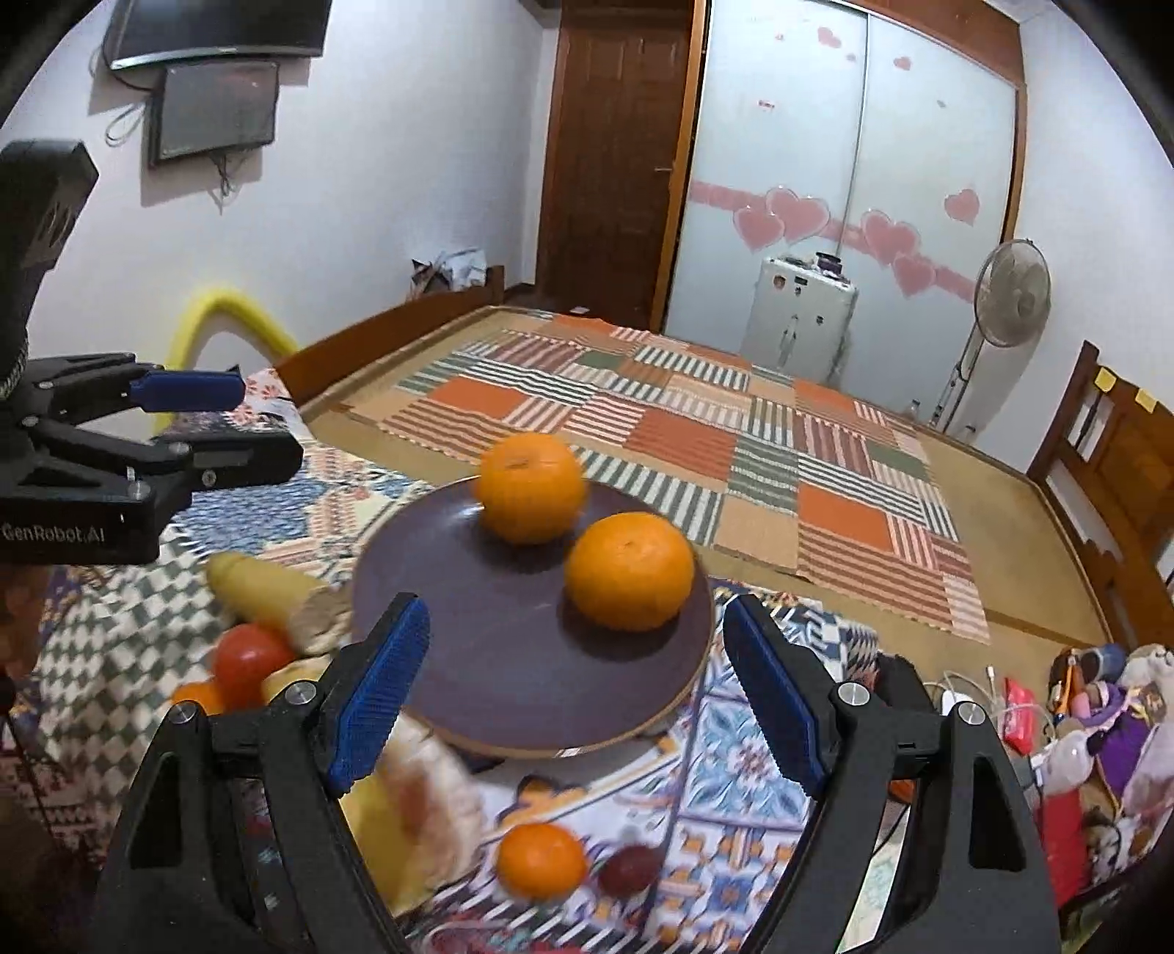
### If this image were split down the middle into two tiles, which tile would lack the red tomato near [246, 654], left or right?
Right.

### When swapping the small orange near [629, 571] and the red tomato near [246, 654], which object travels toward the left of the frame: the red tomato near [246, 654] or the small orange near [629, 571]?
The small orange.

